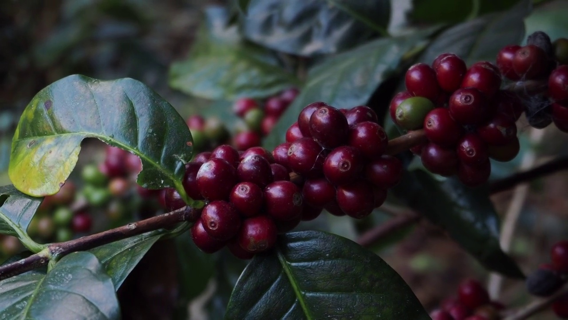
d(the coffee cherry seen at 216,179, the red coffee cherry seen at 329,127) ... 4.3 cm
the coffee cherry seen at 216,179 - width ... 1.4 cm
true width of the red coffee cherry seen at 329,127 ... 1.5 cm
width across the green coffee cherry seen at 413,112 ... 1.4 cm
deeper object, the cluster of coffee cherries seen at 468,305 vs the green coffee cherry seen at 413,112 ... the cluster of coffee cherries
